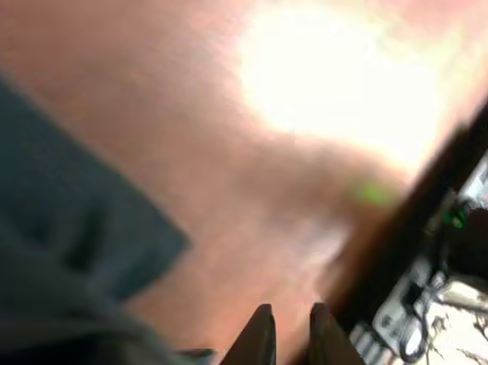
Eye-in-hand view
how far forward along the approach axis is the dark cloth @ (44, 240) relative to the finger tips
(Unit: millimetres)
35
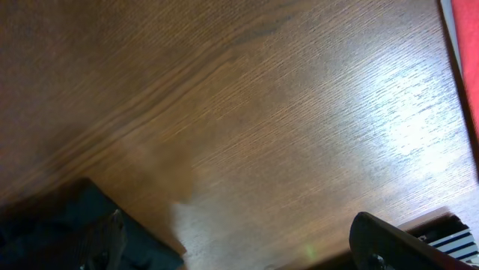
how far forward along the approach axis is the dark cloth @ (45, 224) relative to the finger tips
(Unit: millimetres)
165
